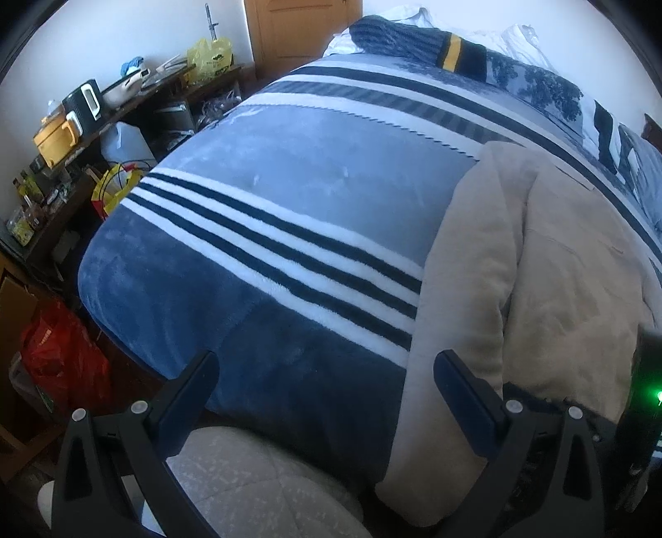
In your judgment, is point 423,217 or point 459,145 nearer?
point 423,217

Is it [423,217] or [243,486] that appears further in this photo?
[423,217]

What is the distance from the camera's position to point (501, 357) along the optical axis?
0.153 meters

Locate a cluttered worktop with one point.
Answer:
(124, 108)

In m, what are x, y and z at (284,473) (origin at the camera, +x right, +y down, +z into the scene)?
(-0.030, 0.140, 0.138)

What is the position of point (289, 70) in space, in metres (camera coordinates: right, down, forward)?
(-0.324, -1.789, 1.665)

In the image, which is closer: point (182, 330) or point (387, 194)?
point (182, 330)

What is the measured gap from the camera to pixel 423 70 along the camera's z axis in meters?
0.562

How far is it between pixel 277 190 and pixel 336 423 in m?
0.240

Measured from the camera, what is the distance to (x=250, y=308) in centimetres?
20.5

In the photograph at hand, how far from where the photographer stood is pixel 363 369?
0.179 m

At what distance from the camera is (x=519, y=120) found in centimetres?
42.2

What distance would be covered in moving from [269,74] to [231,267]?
2.404m

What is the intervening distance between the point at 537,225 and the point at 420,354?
0.691ft

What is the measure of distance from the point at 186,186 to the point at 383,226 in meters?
0.262

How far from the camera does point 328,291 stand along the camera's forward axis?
21.1cm

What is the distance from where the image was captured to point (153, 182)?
0.310 metres

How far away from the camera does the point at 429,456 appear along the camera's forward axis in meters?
0.137
